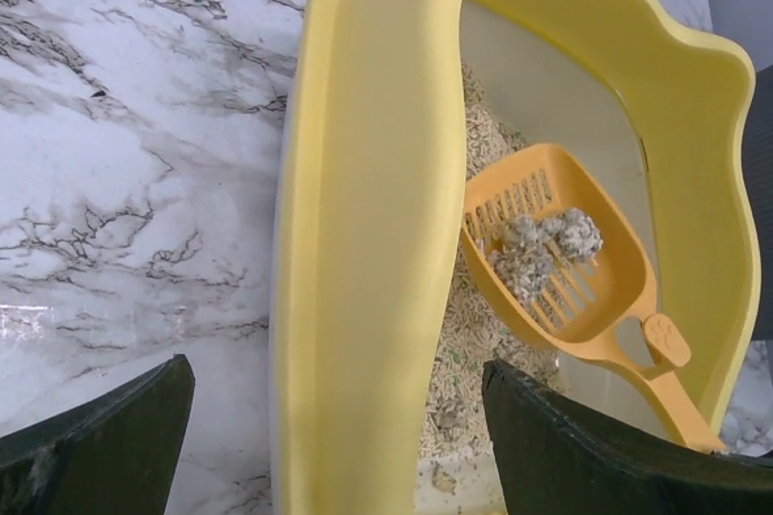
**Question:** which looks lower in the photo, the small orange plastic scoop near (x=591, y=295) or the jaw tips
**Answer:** In the photo, the jaw tips appear lower than the small orange plastic scoop near (x=591, y=295).

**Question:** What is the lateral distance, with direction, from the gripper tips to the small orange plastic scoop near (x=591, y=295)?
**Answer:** 13.3 centimetres right to line up with the small orange plastic scoop near (x=591, y=295).

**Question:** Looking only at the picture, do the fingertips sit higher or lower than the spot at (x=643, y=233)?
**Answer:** The fingertips are lower in the picture.

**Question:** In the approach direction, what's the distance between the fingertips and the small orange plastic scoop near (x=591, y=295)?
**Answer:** Still 10.0 centimetres.

